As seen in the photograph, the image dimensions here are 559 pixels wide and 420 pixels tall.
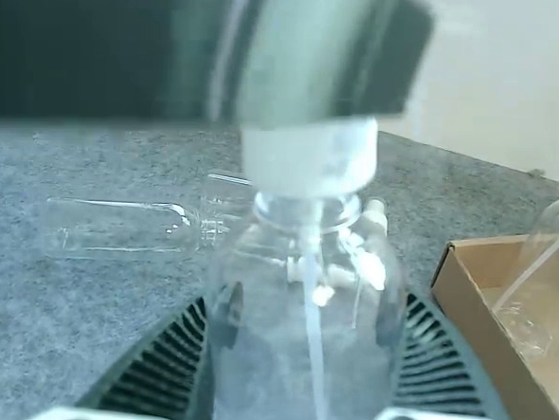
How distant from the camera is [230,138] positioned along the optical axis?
437mm

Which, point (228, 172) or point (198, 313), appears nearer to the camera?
point (198, 313)

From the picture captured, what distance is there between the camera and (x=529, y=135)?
15.83 inches

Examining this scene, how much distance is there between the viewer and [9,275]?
0.892 feet

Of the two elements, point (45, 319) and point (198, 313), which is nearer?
point (198, 313)

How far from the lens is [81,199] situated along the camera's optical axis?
339 millimetres

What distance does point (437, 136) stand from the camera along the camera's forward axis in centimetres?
44.7

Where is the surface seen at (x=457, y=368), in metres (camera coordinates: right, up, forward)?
(0.036, -0.032, 0.087)

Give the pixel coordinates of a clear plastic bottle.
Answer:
[304, 264]

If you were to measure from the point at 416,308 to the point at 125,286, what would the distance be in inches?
8.31

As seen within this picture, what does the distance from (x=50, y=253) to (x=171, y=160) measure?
139 millimetres

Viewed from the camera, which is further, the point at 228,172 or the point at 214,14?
the point at 228,172

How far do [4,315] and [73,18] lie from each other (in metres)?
0.241

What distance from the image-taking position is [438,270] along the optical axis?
273 millimetres

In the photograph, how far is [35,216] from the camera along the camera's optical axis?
0.319 meters

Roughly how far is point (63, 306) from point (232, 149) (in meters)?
0.217

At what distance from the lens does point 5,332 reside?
0.239 meters

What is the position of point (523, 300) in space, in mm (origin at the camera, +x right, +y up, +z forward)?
(160, -59, 279)
